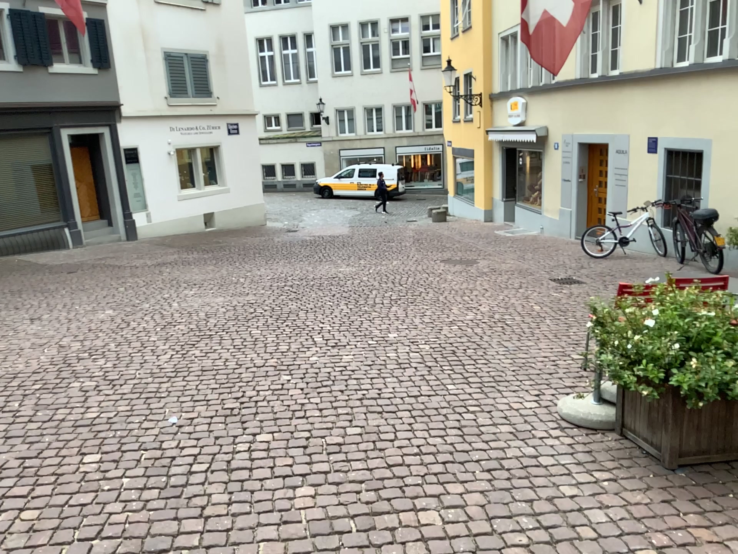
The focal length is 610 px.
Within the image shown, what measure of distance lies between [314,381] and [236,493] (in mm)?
1858

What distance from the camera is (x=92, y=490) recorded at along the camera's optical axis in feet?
10.1

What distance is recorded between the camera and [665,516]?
276 cm

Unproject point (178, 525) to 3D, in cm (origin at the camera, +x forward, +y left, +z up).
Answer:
(274, 83, -111)

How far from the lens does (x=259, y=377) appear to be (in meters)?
4.95

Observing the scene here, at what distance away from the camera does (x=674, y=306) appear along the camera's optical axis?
3135 millimetres

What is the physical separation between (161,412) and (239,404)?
1.72ft

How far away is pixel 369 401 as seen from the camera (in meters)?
4.38

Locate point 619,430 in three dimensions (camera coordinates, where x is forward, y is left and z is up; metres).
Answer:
(3.63, -1.53, -0.91)

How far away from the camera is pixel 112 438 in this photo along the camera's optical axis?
147 inches

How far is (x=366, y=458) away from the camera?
3412 millimetres

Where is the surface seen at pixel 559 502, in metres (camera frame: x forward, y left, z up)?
(2.88, -0.93, -1.06)

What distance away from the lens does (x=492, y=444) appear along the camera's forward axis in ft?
11.7

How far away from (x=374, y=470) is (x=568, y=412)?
1357 mm

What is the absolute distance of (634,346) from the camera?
3164 mm

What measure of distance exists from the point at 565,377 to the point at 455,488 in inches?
79.6
